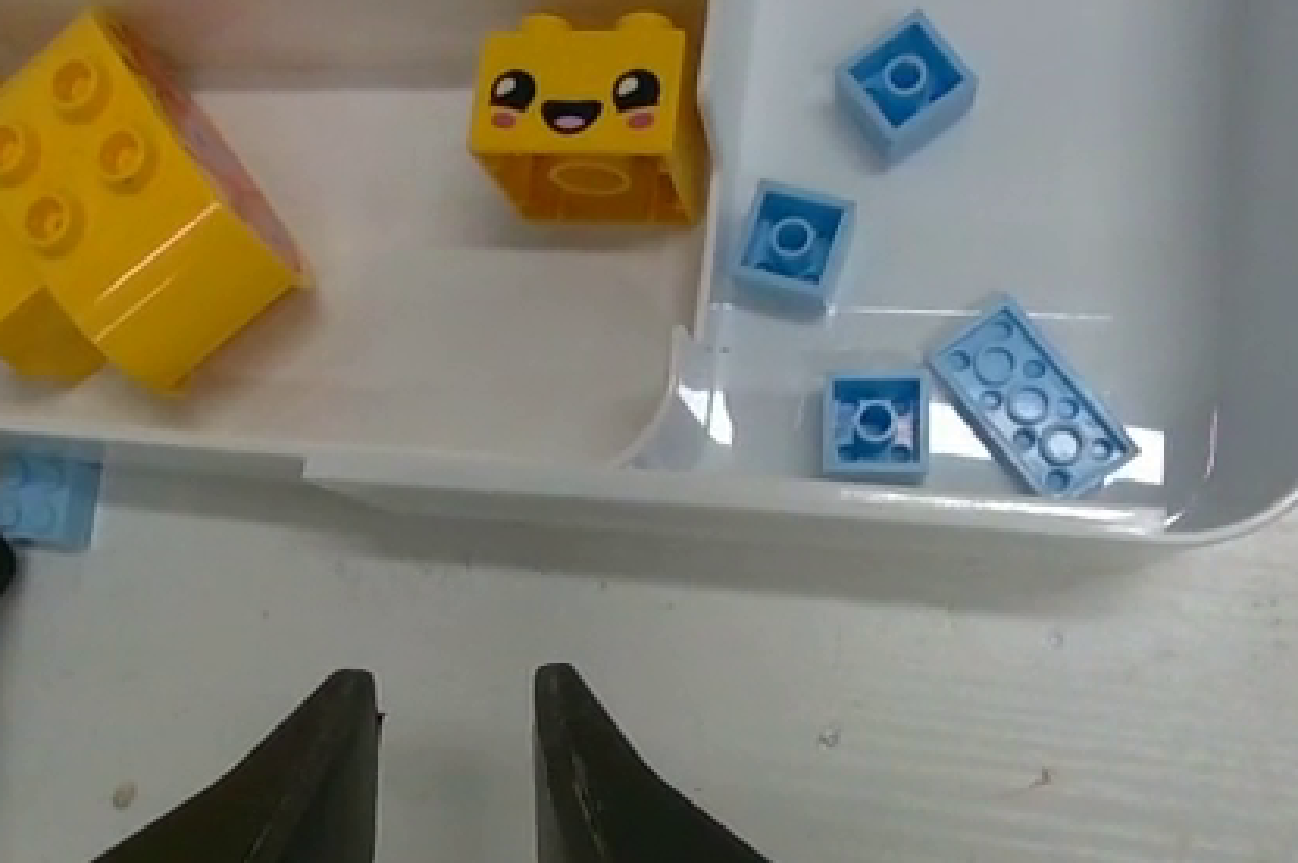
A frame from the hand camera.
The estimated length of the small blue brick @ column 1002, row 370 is 32 mm.
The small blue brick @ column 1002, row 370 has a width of 18 mm.
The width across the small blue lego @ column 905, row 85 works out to 18 mm.
